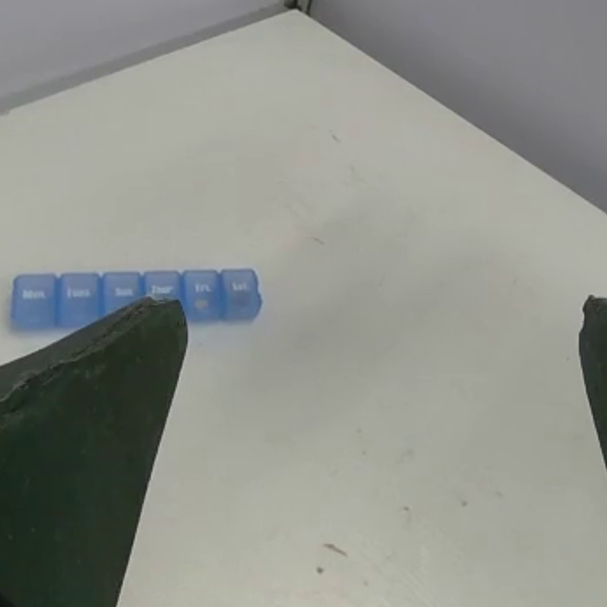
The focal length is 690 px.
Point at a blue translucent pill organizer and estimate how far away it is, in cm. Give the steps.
Location: (69, 300)
Opposite edges: (10, 303), (259, 294)
Size in the image = √((259 - 10)² + (303 - 294)²) = 249 px
Real size ≈ 17.1 cm
Distance = focal length · real size / size in the image = 690 · 17.1 / 249 = 47.4 cm
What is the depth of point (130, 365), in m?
0.121
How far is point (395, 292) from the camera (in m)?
0.595
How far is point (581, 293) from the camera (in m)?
0.659
